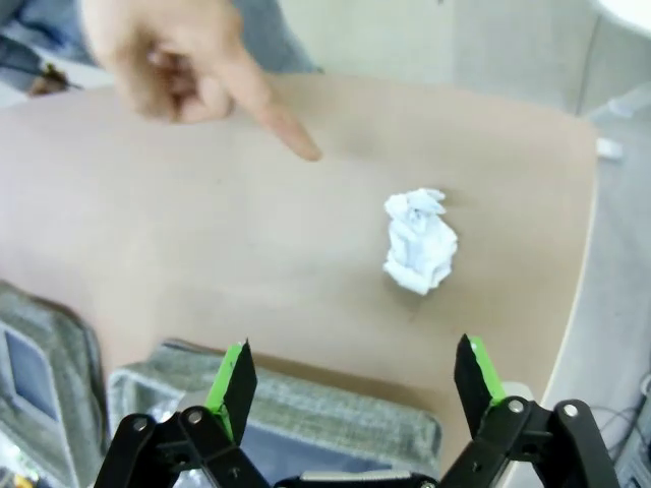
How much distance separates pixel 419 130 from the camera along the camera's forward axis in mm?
264

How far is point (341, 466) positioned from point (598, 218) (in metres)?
1.170

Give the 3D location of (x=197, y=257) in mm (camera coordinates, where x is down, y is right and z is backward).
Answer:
(4, -111, -319)

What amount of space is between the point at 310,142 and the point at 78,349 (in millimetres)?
339

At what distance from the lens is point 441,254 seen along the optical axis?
0.826 ft

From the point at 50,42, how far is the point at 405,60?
1.042 m

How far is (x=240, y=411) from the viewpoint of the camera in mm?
119

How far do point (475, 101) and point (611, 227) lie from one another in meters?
1.119

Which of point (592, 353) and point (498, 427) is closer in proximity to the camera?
point (498, 427)

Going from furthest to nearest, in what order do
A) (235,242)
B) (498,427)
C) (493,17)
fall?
(493,17)
(235,242)
(498,427)

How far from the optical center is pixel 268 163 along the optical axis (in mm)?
295

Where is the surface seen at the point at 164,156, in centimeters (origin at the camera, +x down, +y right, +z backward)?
(-9.1, -14.8, -32.0)

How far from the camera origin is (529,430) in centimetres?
8.3

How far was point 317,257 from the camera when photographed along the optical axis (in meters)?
0.292

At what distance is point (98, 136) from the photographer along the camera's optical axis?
34.1 cm

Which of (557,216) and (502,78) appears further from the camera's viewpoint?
(502,78)

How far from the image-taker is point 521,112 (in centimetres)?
24.2

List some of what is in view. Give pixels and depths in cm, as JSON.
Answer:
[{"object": "white paper wad", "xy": [419, 241], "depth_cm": 25.6}]
